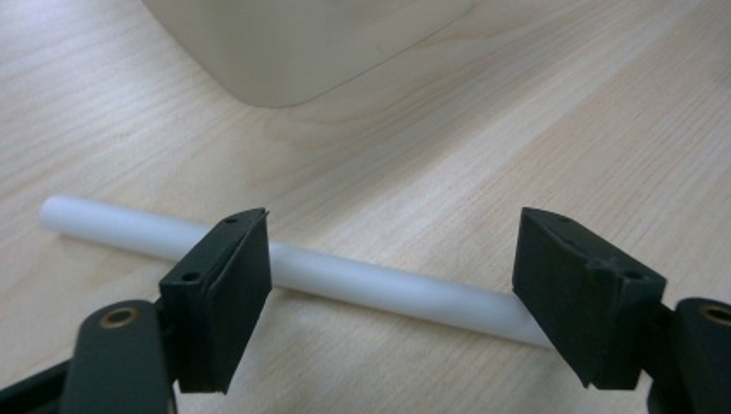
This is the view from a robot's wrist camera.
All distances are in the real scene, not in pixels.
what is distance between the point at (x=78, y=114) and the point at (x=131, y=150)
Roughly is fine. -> 3 cm.
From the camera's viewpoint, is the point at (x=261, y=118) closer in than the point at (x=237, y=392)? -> No.
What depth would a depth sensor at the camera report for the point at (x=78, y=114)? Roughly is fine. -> 15 cm.
